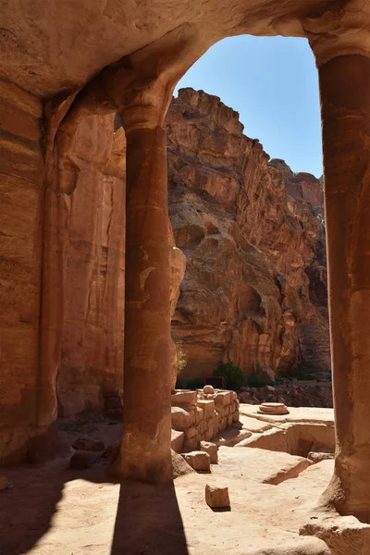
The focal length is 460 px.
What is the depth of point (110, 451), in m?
6.898
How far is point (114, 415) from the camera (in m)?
10.422
